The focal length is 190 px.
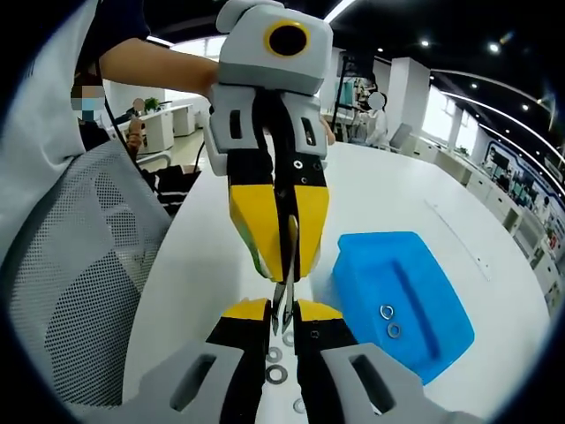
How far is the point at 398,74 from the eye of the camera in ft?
8.672

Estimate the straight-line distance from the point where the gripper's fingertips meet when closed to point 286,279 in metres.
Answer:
0.051

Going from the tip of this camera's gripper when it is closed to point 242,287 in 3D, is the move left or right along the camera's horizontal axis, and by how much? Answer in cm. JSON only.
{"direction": "left", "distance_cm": 4.9}

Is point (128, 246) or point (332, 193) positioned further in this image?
point (332, 193)

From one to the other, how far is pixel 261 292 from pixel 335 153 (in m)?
0.555

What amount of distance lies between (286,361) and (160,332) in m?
0.123

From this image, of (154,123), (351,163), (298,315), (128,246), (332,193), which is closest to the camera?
(298,315)

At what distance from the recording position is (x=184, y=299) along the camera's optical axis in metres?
0.161

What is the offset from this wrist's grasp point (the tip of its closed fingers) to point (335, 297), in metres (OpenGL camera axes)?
(0.051, -0.027, -0.060)

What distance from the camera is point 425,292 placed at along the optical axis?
164mm

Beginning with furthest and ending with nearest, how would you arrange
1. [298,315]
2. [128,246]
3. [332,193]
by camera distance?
[332,193] → [128,246] → [298,315]

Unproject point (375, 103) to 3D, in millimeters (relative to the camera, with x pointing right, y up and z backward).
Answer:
(1040, 1276, -1658)

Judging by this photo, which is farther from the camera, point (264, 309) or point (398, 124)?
point (398, 124)

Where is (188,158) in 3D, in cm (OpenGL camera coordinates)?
(-139.3, 83.5, -237.4)

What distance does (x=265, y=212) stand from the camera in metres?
0.085

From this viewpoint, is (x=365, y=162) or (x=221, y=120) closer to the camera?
(x=221, y=120)

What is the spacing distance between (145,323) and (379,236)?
27.3 cm

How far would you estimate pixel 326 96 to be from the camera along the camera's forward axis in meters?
3.427

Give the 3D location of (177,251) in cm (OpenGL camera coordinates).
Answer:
(-13.9, -4.6, -21.1)

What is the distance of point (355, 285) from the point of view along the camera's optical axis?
0.151 m

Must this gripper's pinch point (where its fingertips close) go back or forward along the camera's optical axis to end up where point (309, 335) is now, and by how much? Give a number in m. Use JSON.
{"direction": "back", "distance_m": 0.057}

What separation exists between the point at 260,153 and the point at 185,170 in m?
0.952

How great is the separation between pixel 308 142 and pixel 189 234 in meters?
0.208

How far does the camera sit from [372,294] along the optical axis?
18.5 cm

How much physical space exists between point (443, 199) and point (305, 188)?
0.612 meters

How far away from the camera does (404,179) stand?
50.4 centimetres

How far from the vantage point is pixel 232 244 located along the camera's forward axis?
23.5 cm
